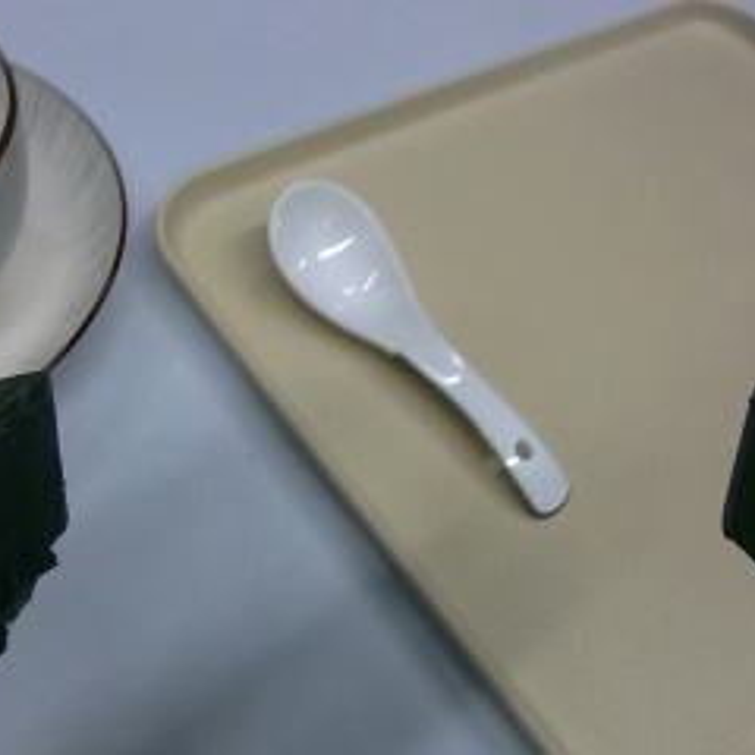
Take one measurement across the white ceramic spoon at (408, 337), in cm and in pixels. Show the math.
Actual size ≈ 13.8 cm
Endpoints: (281, 192), (557, 507)
Size in the image = sqrt((557 - 281)^2 + (507 - 192)^2) = 419 px
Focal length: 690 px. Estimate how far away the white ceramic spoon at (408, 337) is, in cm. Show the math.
Depth = focal length * actual size / size in the image = 690 * 13.8 / 419 = 22.7 cm
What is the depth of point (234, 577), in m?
0.188
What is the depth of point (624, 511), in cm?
21.7
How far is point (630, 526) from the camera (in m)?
0.214
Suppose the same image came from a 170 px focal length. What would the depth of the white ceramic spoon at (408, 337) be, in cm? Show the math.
Depth = focal length * actual size / size in the image = 170 * 13.8 / 419 = 5.6 cm
